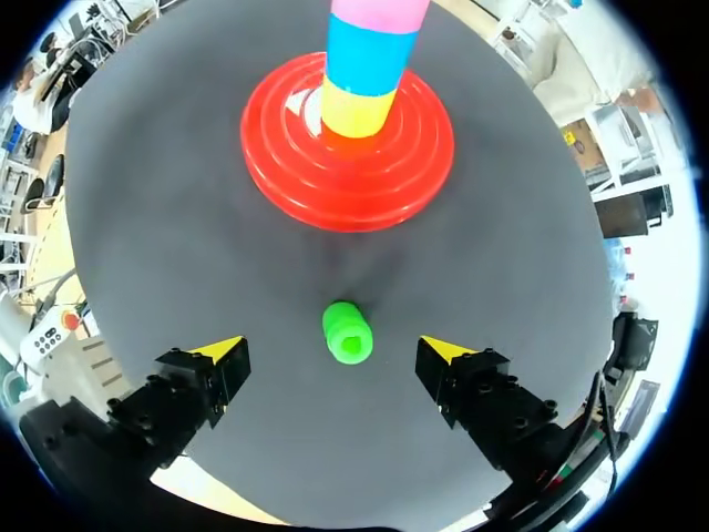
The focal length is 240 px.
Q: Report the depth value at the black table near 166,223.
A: 15.8 cm.
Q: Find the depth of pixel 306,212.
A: 15.0 cm.
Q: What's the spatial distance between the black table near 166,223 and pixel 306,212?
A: 12.6 cm.
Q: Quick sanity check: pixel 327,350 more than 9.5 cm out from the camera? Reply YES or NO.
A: YES.
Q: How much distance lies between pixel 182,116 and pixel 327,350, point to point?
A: 25.5 cm.
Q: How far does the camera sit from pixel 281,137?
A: 14.4 cm.
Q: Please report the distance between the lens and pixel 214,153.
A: 16.2 cm.
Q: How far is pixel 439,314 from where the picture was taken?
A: 17.3 cm.
